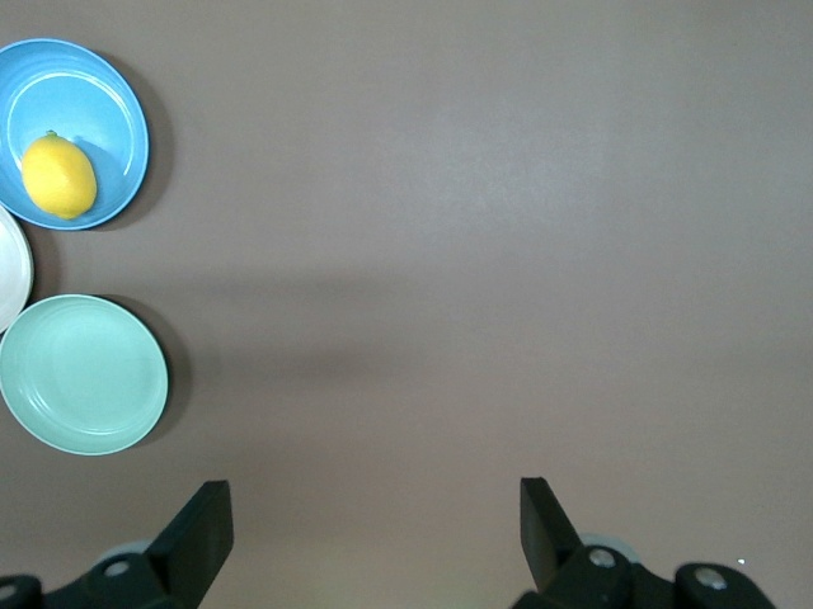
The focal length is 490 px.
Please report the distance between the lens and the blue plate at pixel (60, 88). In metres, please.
Along the camera's viewing axis, the blue plate at pixel (60, 88) is 0.537 m out.
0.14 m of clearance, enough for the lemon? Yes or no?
Yes.
